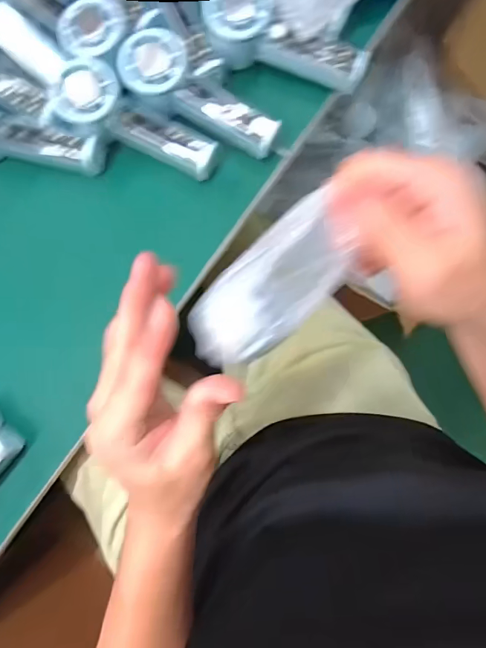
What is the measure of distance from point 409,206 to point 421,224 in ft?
0.034

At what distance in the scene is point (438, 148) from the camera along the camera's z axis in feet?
2.350

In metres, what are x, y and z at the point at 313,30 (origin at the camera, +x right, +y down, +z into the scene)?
(0.065, -0.269, 0.393)

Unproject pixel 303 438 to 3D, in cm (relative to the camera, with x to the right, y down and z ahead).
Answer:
(5.8, 11.0, 41.4)

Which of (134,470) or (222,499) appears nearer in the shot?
(134,470)

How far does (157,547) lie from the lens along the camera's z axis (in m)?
0.262

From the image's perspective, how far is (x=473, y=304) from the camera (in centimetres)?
21.0

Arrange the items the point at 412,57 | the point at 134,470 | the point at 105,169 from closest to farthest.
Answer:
the point at 134,470 → the point at 105,169 → the point at 412,57

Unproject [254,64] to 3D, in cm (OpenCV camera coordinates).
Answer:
(1.2, -26.5, 43.9)

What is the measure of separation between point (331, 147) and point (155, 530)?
65.3 centimetres

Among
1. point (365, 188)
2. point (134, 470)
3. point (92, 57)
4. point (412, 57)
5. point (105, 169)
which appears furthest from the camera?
point (412, 57)

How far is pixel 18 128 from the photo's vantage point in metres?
0.406

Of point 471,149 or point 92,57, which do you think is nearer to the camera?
point 92,57

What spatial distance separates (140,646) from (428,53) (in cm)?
85.0

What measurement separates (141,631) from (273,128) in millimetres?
410

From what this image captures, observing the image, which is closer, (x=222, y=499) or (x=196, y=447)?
(x=196, y=447)

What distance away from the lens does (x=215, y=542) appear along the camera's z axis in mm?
365

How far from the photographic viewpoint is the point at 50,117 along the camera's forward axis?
39.9 cm

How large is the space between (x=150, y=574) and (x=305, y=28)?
1.497 feet

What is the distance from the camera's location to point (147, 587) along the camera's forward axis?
269mm

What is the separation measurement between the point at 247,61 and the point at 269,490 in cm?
40.6

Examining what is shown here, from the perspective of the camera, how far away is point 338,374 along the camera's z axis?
1.560 feet

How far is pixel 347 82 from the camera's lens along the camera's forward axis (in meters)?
0.413
